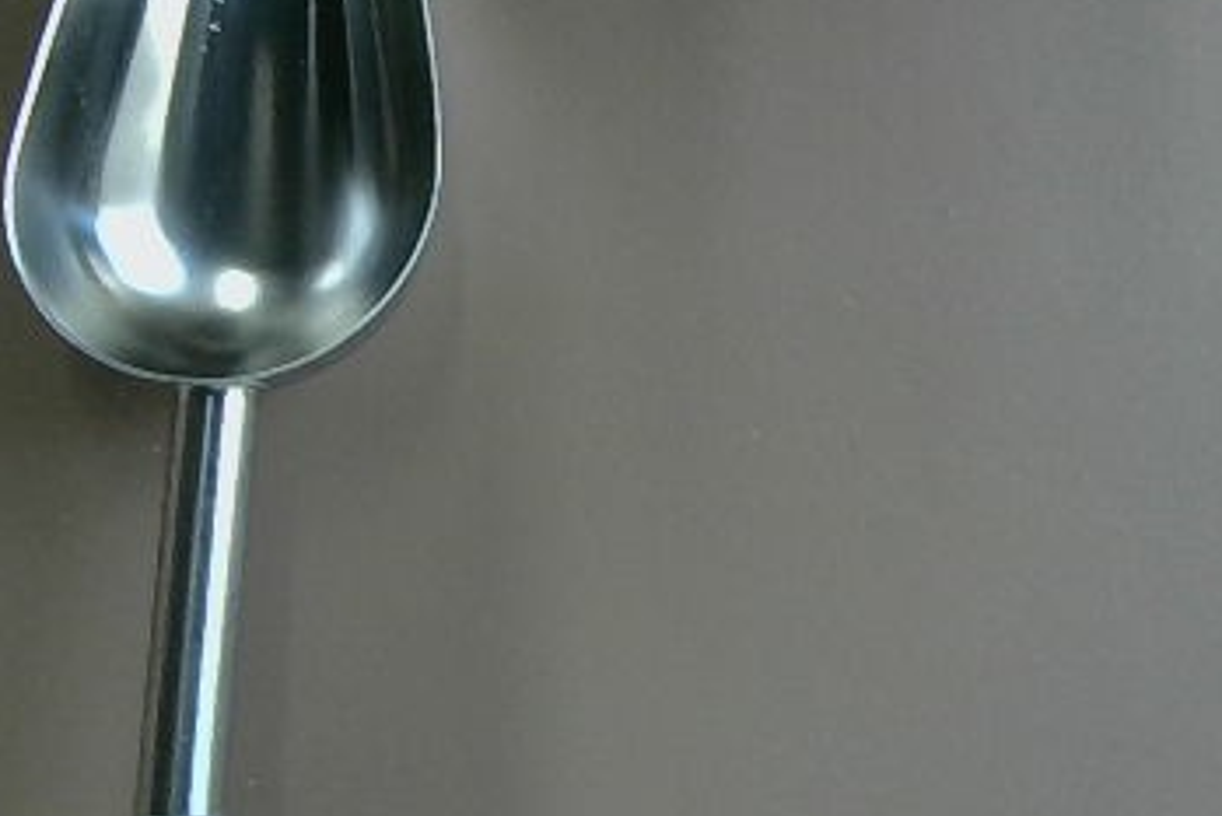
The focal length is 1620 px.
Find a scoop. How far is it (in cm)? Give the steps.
Position in the image: (232, 117)
Edges: (8, 243), (342, 348)
Apparent size = √((342 - 8)² + (348 - 243)²) = 350 px
Physical size ≈ 7.6 cm
Depth = focal length × physical size / apparent size = 1620 × 7.6 / 350 = 35.2 cm
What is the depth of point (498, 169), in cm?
39.7
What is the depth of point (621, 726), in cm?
38.9
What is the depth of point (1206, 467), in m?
0.39
